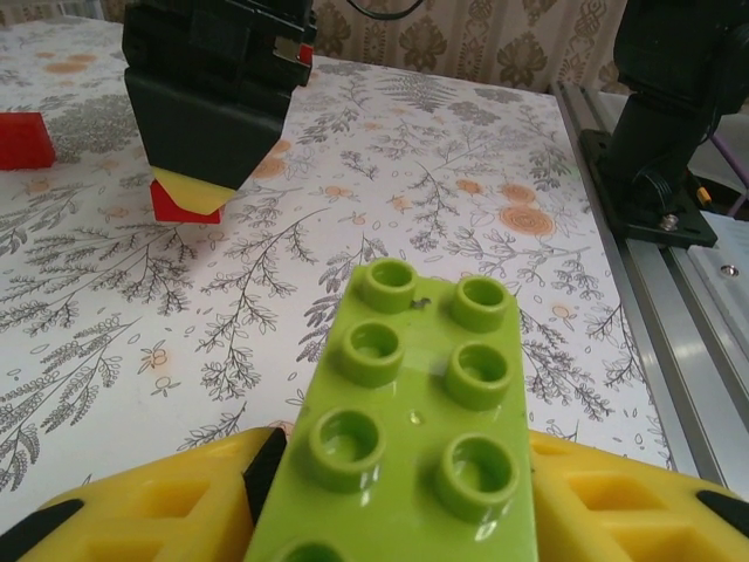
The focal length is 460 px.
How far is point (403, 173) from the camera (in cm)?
36.1
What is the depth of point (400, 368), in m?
0.07
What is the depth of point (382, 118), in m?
0.45
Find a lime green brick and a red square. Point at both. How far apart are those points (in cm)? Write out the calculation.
Lime green brick: at (404, 467), depth ~ 6.0 cm
Red square: at (27, 149), depth ~ 30.1 cm
Difference across the image ~ 26.3 cm
Depth difference = 30.1 - 6.0 = 24.1 cm
Total distance = sqrt(difference across the image**2 + depth difference**2) = sqrt(26.3**2 + 24.1**2) = 35.7 cm
